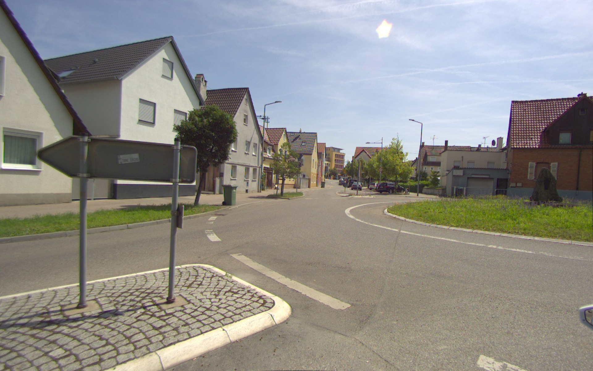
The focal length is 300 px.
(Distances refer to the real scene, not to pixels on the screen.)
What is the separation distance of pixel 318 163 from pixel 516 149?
130 ft

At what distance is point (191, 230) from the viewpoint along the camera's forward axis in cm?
835

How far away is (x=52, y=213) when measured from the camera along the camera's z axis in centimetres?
921

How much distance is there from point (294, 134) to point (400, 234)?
46051 mm

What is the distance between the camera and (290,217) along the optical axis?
11868mm

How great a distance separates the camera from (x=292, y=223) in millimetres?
10166

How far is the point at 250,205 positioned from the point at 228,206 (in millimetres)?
1467

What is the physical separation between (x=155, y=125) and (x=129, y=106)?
1790mm

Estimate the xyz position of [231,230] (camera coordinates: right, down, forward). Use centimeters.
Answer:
(-190, 115, 860)

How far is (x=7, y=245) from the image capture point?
20.1 feet

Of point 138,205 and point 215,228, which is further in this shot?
point 138,205

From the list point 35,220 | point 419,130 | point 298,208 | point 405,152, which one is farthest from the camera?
point 405,152

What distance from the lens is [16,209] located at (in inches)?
413

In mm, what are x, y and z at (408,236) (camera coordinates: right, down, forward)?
(3012, 1281, 8373)

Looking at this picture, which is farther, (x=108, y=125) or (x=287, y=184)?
(x=287, y=184)

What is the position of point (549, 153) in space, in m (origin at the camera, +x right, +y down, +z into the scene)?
(22.20, -2.92, 26.94)

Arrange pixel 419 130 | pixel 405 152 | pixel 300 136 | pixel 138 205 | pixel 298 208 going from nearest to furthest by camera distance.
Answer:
pixel 138 205
pixel 298 208
pixel 419 130
pixel 405 152
pixel 300 136

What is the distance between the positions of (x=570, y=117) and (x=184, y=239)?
3320cm

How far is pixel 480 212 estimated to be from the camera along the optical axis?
1173 cm

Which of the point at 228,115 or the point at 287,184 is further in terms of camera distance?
the point at 287,184

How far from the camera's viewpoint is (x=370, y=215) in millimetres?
12711

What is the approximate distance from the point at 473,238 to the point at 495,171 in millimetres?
27536

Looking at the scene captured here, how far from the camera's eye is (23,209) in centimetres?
1066
